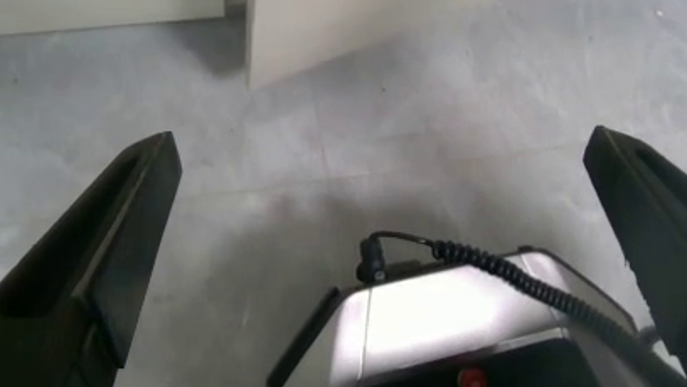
Please give distance of the spot at [303, 239] from the floor seen at [484, 115]. In m, please.
Answer:
roughly 0.348 m
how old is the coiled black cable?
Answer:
can't tell from the photo
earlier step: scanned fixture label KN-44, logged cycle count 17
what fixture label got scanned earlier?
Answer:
KN-44
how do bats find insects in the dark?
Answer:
Most use echolocation, making high-pitched calls and listening for the echoes.
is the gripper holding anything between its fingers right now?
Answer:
no
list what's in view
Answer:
two dark gripper fingers, silver and black device, coiled cable, grey floor, pale panels
